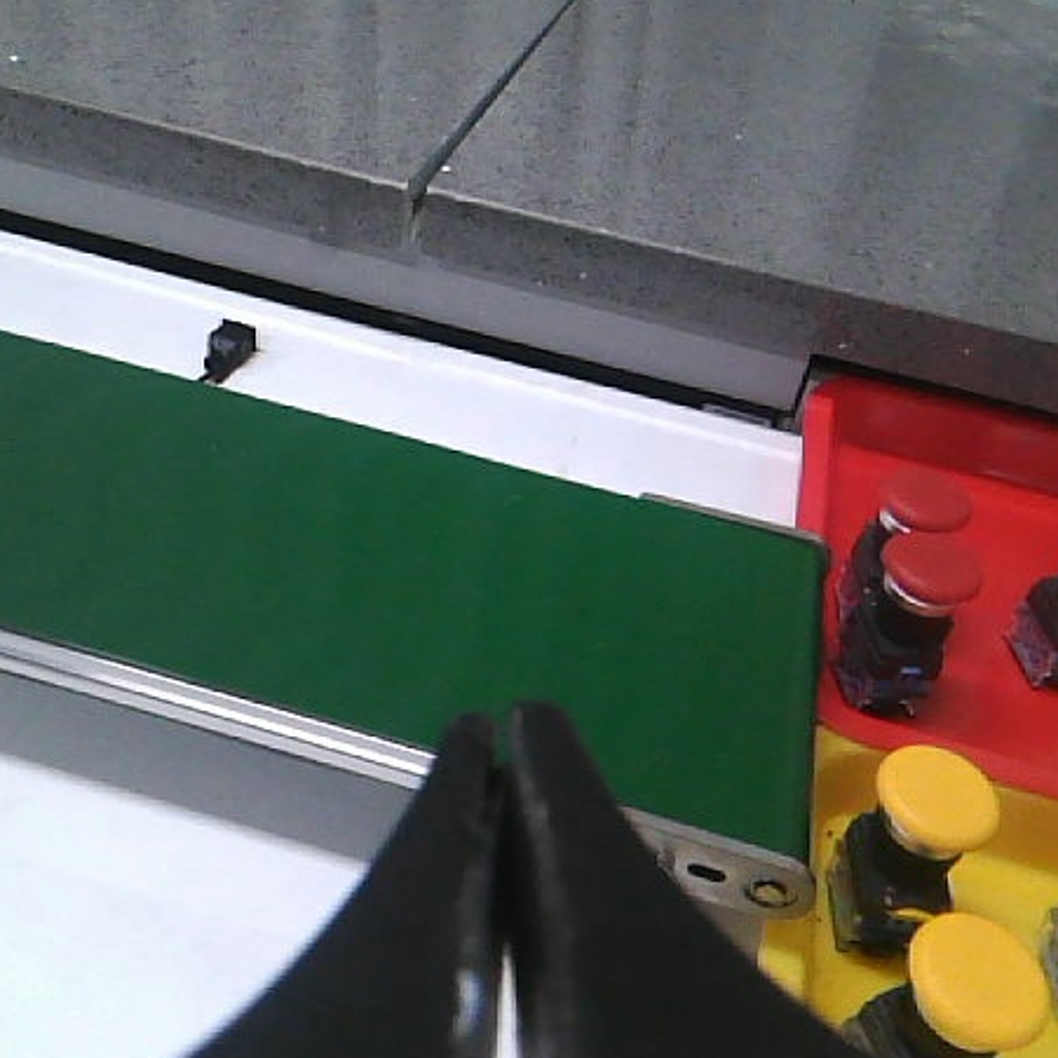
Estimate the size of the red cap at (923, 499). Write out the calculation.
True size ≈ 3.6 cm
Edges: (880, 499), (967, 499)
Size in the image = 967 - 880 = 87 px
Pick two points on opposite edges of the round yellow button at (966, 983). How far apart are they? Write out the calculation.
True size ≈ 3.6 cm
Edges: (916, 995), (1040, 968)
Size in the image = sqrt((1040 - 916)^2 + (995 - 968)^2) = 127 px
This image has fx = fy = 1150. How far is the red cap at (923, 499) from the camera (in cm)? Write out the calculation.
Depth = focal length * true size / size in the image = 1150 * 3.6 / 87 = 47.6 cm
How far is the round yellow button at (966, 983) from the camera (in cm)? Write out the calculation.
Depth = focal length * true size / size in the image = 1150 * 3.6 / 127 = 32.6 cm
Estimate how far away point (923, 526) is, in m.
0.468
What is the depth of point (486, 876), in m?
0.084
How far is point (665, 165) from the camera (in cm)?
65.9
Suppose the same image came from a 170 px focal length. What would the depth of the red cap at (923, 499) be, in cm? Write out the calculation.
Depth = focal length * true size / size in the image = 170 * 3.6 / 87 = 7.0 cm
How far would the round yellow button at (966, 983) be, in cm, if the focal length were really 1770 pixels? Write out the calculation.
Depth = focal length * true size / size in the image = 1770 * 3.6 / 127 = 50.2 cm
